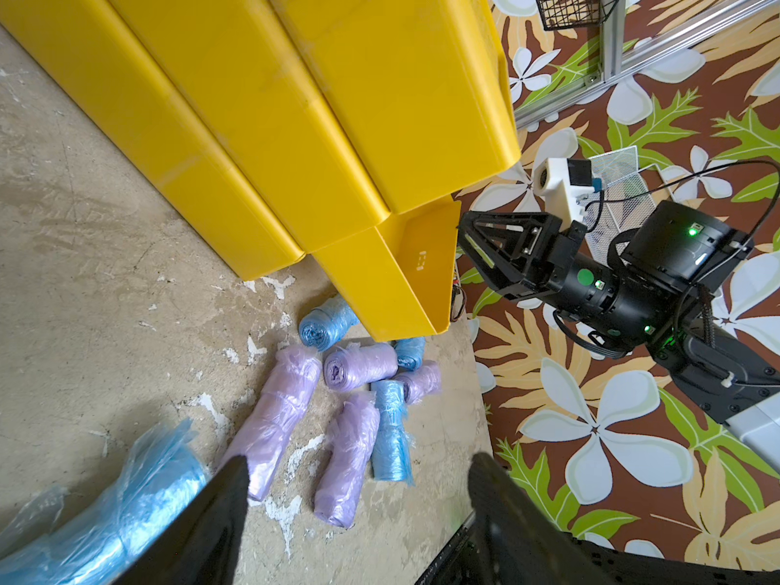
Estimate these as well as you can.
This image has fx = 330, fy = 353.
Prompt: I need the approach-axis distance from the fingertips to the lone blue roll at (103,522). (Unit: inches) Roughly is fine. Leave out the unit.
Response: 1

Prompt: up or down in the cam view to aim at the lone blue roll at (103,522)
Response: down

Prompt: What is the lateral distance, with direction, from the gripper tips to the lone blue roll at (103,522)? (Unit: inches) Roughly is fine.
Response: left 5

